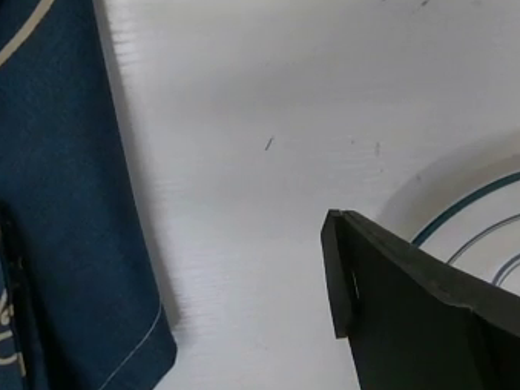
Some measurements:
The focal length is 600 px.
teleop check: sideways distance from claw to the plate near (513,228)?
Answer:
For the plate near (513,228): 151 mm right.
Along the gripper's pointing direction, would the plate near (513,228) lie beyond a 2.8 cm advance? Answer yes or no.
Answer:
Yes.
